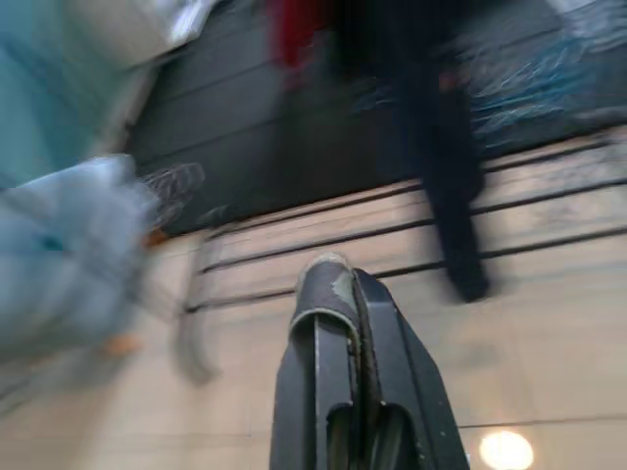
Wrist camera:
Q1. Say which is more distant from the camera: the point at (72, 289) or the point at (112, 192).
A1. It's the point at (112, 192).

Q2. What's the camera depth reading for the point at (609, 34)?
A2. Roughly 1121mm from the viewpoint.

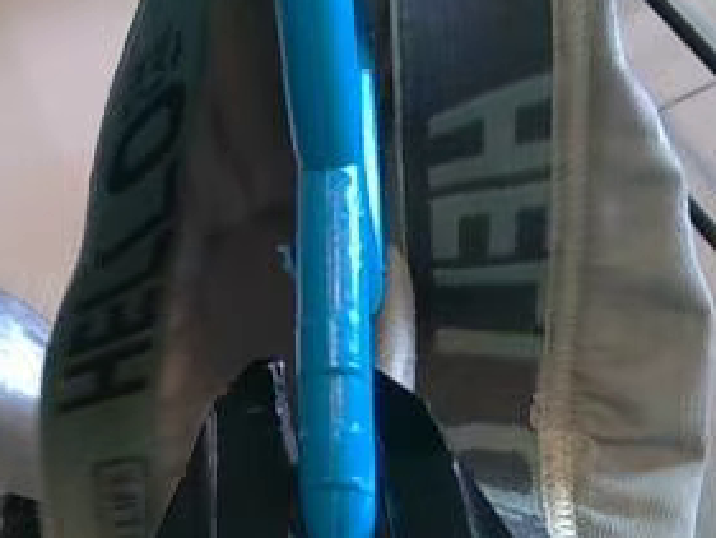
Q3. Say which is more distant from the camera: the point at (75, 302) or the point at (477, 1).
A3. It's the point at (75, 302).

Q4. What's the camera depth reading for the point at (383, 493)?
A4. Roughly 80mm from the viewpoint.

